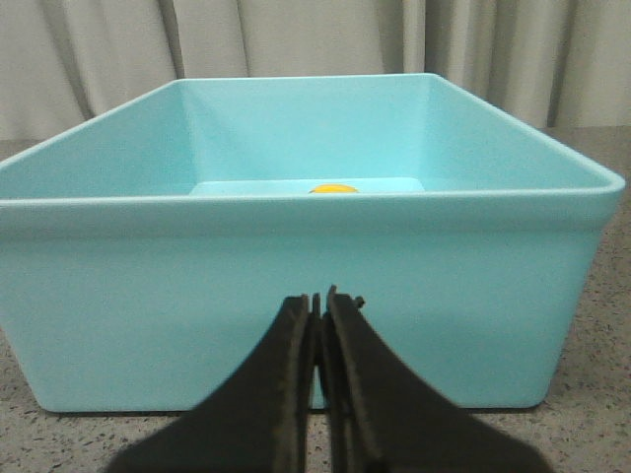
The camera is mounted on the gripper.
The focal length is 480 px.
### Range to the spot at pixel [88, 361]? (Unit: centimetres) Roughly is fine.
Close to 19 centimetres.

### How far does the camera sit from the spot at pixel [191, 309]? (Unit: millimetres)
The spot at pixel [191, 309] sits about 182 millimetres away.

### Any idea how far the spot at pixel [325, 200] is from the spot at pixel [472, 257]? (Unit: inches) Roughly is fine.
Somewhere around 2 inches.

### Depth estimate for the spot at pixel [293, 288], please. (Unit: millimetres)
178 millimetres from the camera.

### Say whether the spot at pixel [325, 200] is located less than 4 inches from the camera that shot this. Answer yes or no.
No

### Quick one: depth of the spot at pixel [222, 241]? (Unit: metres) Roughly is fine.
Somewhere near 0.17 metres.

